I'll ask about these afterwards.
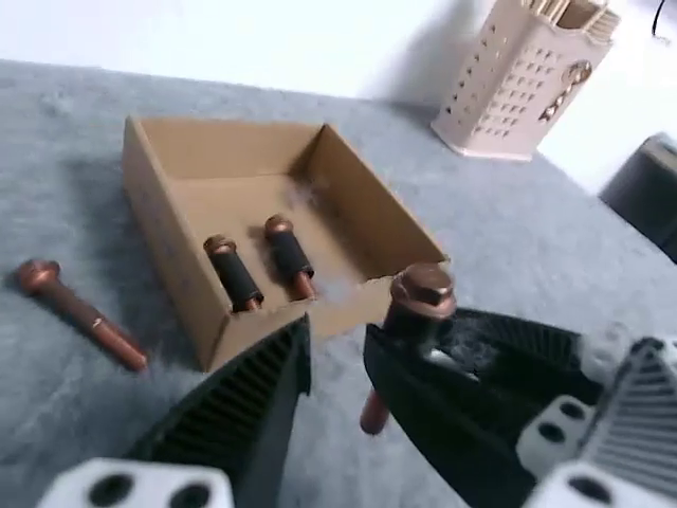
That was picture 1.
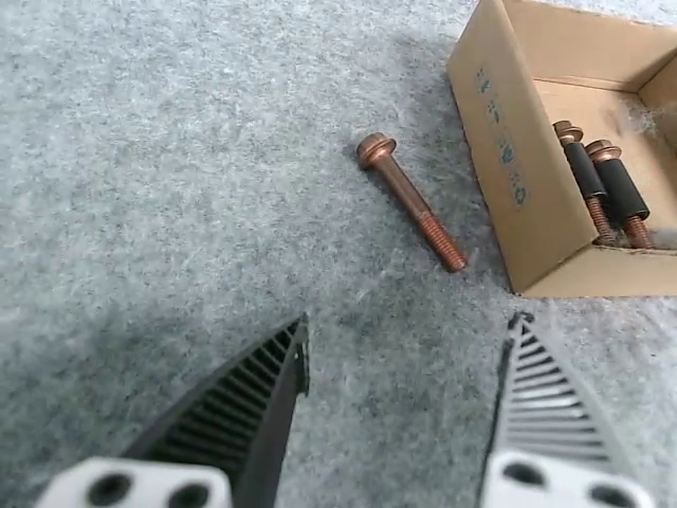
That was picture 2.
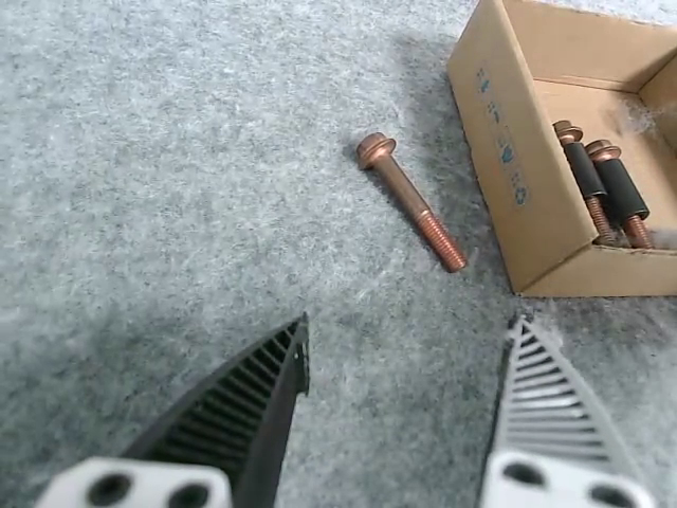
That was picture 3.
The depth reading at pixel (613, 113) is 320 mm.
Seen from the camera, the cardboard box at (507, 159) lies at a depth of 233 mm.
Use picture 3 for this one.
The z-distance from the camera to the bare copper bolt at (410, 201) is 229 mm.
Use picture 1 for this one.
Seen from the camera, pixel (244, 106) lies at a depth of 424 mm.
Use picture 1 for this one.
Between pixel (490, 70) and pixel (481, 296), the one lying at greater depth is pixel (490, 70).
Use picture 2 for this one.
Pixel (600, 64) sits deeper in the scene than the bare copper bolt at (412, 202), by 76 mm.
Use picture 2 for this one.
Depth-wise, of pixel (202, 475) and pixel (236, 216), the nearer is pixel (202, 475).
